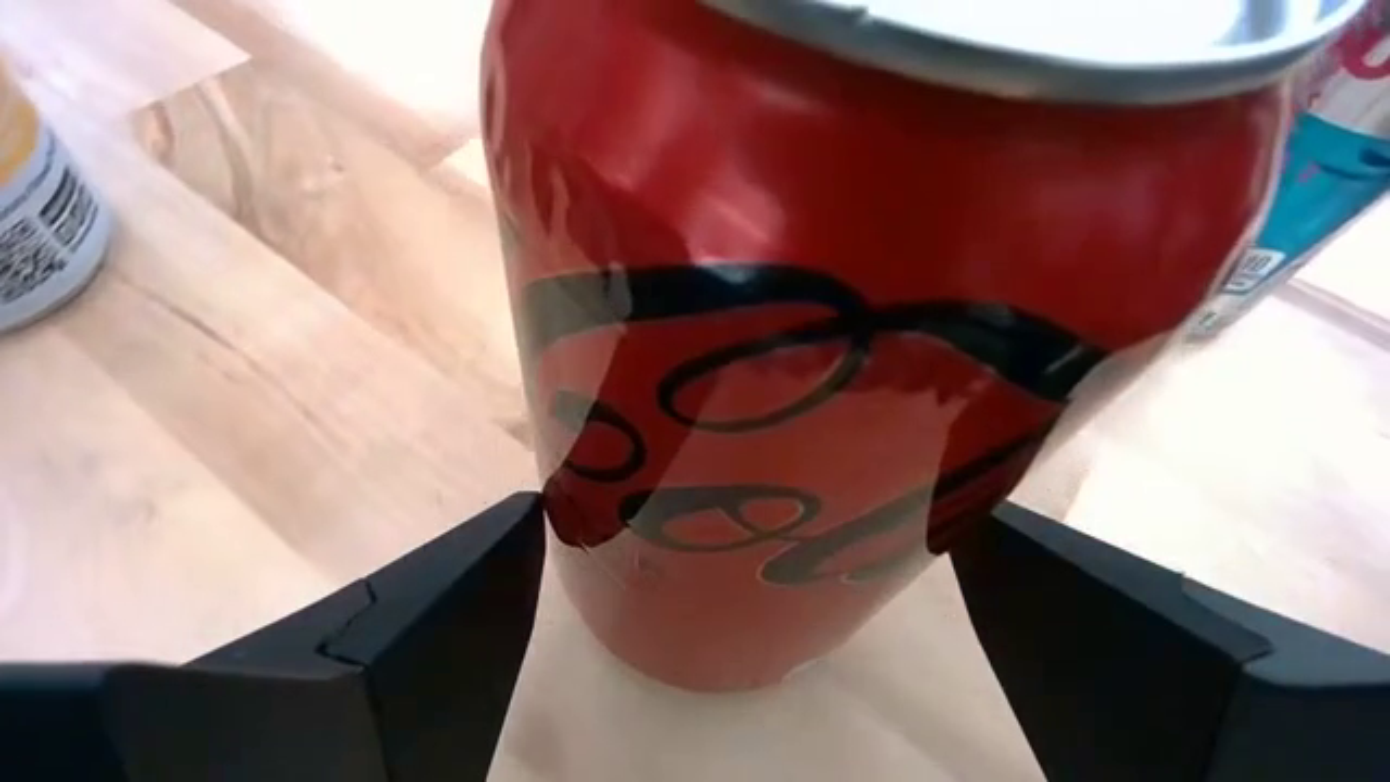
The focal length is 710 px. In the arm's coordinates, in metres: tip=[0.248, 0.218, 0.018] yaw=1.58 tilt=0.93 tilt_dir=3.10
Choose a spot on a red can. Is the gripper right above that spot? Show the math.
Red can: at (872, 326)
Where the gripper would land: (755, 514)
Offset right in the picture ≈ -0.001 m
Offset up in the picture ≈ -0.011 m (as if seen from straight overhead; perspective puts the point's pixel above the landing spot)
Picture right, in the arm's axes = (cos(yaw), sin(yaw)) = (cos(1.58), sin(1.58)) = (-0.009, 1.000)
Picture up, in the arm's axes = (-sin(yaw), cos(yaw)) = (-1.000, -0.009)
Move = offset right * picture right + offset up * picture up = -0.001 * (-0.009, 1.000) + (-0.011) * (-1.000, -0.009) = (0.011, -0.001) m
Goal = tip + move = (0.248, 0.218) + (0.011, -0.001) = (0.259, 0.217) m
Length of the move = sqrt(0.011^2 + (-0.001)^2) = 0.011 m
Lined up (within 0.02 m)? 0.011 < 0.02, so yes
